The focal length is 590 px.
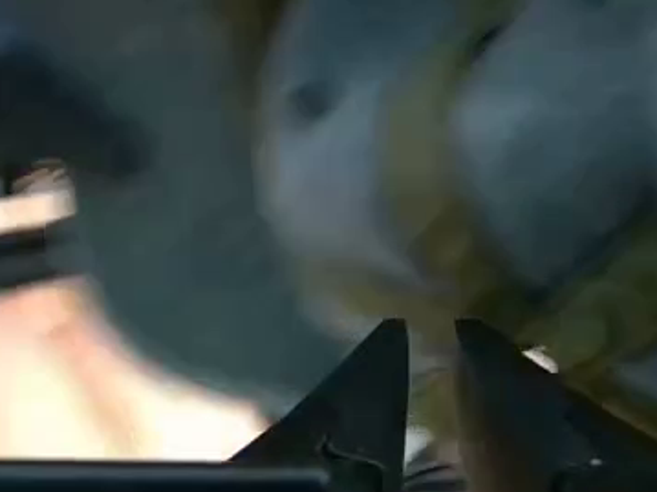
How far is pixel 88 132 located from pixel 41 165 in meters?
0.018

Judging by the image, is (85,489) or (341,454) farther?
(341,454)

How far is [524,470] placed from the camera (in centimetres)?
6.6

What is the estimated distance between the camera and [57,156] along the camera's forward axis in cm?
18.3

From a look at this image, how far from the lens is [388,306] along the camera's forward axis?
0.422 feet

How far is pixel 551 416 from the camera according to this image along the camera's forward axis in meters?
0.065

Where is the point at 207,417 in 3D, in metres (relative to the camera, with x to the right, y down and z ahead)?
(-0.086, 0.124, 0.435)

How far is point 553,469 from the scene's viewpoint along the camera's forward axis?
5.8 cm

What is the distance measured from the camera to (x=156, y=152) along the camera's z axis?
17.9 centimetres

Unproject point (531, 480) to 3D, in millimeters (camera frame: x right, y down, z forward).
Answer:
(23, 26, 64)

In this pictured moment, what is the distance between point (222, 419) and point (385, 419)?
391 mm

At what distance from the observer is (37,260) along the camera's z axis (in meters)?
0.563

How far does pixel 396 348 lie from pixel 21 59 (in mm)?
154

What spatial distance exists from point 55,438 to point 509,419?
15.90 inches

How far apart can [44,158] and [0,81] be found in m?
0.025

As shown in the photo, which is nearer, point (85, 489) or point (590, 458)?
point (85, 489)

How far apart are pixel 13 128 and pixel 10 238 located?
1.458 feet

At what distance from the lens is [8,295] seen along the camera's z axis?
53.6 cm

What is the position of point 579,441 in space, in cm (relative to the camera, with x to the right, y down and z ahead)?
(2.6, 2.0, 6.0)

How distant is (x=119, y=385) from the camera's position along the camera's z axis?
1.490ft
